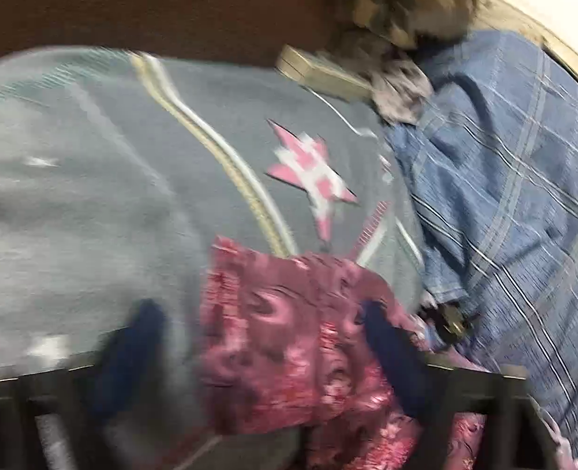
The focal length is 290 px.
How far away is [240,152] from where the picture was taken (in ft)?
0.581

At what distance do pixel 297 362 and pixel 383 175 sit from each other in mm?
218

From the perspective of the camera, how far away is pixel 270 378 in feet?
0.371

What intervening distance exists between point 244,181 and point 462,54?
0.404 meters

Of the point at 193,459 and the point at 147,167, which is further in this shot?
the point at 147,167

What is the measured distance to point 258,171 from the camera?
0.179 metres

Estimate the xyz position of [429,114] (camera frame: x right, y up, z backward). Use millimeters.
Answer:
(192, 158, -331)

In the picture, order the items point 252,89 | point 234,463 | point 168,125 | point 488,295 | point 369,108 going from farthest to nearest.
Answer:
point 369,108 > point 488,295 > point 252,89 > point 168,125 > point 234,463

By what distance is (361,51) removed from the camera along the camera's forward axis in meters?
0.378

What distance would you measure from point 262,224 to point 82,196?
9.8cm

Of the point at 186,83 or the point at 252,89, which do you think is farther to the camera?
the point at 252,89

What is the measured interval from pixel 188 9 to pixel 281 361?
0.291 meters

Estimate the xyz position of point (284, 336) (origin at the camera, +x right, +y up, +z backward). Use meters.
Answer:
(-0.002, -0.046, -0.126)

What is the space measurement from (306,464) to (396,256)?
0.194 meters

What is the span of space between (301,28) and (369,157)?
197 millimetres

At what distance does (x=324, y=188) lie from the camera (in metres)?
0.217

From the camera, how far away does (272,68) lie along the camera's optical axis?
0.318 m

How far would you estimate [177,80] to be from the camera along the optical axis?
173 millimetres

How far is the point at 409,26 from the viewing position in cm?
33.2

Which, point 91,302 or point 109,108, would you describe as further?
point 109,108

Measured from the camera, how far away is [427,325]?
0.302 meters

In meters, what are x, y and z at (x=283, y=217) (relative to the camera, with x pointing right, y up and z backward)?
(-0.003, 0.010, -0.177)

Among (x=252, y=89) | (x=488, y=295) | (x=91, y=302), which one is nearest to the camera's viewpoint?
(x=91, y=302)
